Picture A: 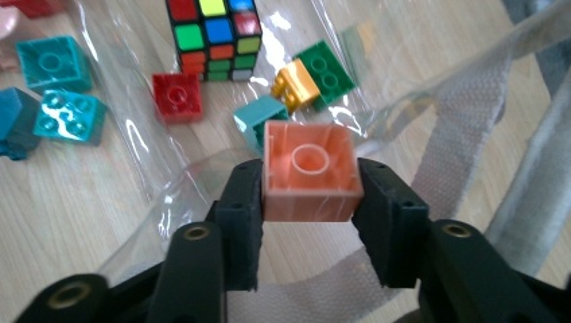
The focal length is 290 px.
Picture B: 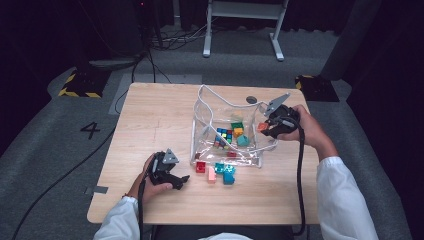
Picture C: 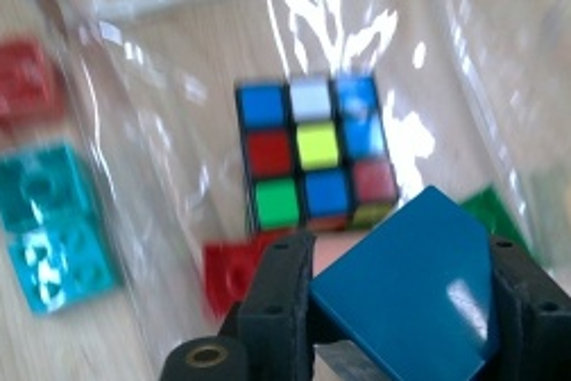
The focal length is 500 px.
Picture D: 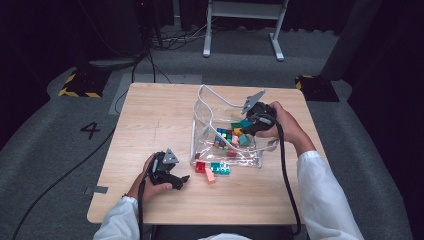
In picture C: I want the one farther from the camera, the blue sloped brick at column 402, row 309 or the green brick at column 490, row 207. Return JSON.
{"value": "green brick"}
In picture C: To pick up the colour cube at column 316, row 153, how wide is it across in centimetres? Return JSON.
{"value_cm": 5}
